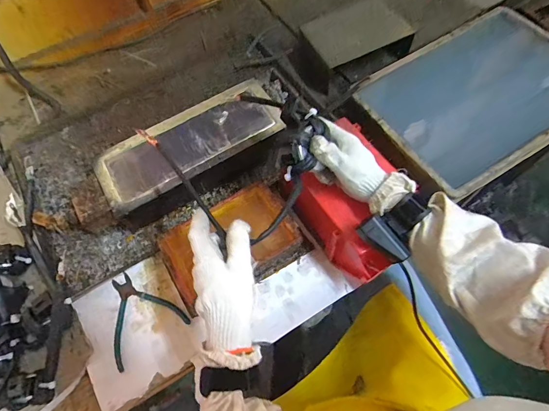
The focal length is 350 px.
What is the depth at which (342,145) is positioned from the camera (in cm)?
47.6

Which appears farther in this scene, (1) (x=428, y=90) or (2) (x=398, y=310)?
(1) (x=428, y=90)

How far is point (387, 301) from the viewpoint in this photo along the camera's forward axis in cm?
61.7

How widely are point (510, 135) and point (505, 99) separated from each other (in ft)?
0.570

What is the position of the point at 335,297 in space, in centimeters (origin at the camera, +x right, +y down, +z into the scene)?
(9.8, 14.8, 56.6)

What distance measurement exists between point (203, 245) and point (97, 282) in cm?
32.4

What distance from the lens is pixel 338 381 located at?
607 millimetres

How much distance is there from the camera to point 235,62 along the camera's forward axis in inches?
32.10

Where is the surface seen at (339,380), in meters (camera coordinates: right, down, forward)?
(0.112, 0.301, 0.606)

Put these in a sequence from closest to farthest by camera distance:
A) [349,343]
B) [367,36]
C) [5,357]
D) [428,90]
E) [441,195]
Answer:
[441,195]
[5,357]
[349,343]
[367,36]
[428,90]

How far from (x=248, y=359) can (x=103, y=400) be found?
0.321 meters

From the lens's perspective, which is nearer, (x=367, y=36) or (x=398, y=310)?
(x=398, y=310)

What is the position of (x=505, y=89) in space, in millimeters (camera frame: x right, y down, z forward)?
(738, -374, 1111)

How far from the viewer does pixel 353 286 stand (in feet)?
1.881

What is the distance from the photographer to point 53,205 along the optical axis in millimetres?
671

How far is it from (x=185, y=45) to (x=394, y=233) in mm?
732

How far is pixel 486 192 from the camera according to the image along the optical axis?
1605mm

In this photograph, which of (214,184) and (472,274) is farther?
(214,184)

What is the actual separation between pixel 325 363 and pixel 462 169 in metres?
1.314

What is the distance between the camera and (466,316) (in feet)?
1.341

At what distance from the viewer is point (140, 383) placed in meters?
0.526

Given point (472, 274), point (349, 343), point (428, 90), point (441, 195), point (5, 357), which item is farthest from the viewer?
point (428, 90)

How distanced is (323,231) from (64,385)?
0.481 m
